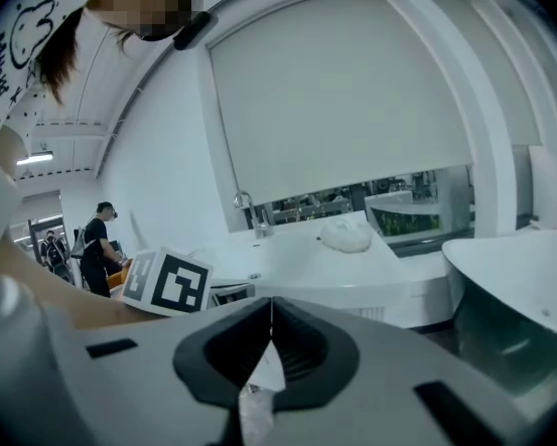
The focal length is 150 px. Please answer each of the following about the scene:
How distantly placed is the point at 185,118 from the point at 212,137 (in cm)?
30.3

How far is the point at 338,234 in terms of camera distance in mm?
439

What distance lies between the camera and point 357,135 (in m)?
0.709

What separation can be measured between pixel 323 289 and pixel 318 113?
913mm

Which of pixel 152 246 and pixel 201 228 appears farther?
pixel 152 246

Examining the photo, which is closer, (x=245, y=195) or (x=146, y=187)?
(x=245, y=195)

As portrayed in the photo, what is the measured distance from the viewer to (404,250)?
86.6 cm

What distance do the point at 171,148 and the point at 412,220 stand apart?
222.8 centimetres

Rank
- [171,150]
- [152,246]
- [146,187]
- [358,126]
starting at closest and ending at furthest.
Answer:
[358,126], [171,150], [146,187], [152,246]

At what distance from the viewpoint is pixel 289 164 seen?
88.5 cm

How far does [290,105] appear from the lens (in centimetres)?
78.1

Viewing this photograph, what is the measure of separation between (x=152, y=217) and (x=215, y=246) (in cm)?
102.4

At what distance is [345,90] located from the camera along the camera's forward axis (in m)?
0.652

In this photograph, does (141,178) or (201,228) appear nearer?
(201,228)

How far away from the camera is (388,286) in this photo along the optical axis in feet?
0.658

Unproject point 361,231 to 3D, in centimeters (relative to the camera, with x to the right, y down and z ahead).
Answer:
(23.4, 2.4, 40.1)

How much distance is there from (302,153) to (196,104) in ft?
2.720

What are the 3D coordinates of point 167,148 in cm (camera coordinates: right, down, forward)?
(-90.9, -60.7, 99.3)

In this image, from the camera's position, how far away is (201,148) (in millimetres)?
871

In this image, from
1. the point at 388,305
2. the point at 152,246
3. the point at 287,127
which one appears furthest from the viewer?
the point at 152,246

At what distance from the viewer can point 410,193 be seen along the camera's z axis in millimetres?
1144

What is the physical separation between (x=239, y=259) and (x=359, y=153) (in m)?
0.858

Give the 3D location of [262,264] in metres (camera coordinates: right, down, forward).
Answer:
(-0.073, 0.190, 0.680)
